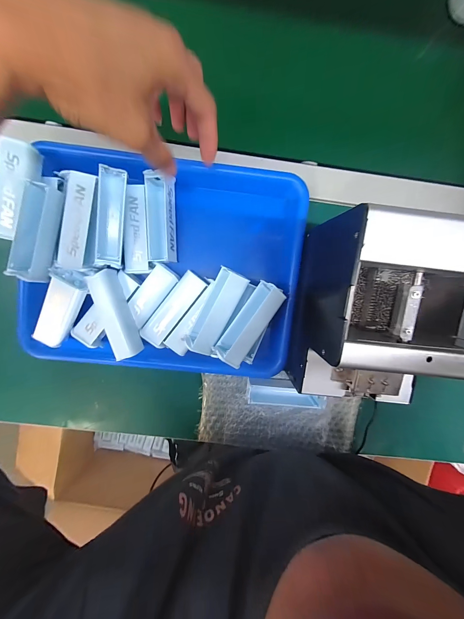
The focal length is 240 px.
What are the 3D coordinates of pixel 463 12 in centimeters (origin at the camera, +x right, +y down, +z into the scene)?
(28.0, -36.0, 28.5)

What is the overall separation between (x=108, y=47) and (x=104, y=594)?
307 millimetres

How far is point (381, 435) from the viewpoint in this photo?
366mm

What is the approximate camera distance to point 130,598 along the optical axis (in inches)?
5.45

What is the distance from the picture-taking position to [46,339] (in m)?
0.289

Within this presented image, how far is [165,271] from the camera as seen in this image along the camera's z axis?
286 millimetres

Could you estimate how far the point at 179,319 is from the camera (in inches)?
11.53

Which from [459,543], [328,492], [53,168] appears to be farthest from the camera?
[53,168]

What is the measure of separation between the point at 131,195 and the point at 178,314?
0.486 ft

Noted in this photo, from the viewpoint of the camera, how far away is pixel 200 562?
0.563ft

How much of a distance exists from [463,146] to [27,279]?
64.5cm

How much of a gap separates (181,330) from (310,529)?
223mm

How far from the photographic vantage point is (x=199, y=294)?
28.7 cm

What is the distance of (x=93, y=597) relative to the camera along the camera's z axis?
0.136 metres

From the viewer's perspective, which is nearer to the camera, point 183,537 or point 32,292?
point 183,537

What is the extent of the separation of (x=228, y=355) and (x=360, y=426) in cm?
24.1

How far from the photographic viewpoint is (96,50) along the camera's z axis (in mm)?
124

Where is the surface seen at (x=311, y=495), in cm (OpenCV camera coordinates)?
(7.4, 17.2, 21.8)

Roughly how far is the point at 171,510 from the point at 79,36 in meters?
0.315

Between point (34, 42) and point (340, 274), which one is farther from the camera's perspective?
point (340, 274)

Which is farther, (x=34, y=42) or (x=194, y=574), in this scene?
(x=194, y=574)

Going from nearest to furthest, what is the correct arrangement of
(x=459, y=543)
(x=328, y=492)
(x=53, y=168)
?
(x=459, y=543) → (x=328, y=492) → (x=53, y=168)

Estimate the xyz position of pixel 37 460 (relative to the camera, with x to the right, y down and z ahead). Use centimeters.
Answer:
(-51.8, 40.3, 62.7)
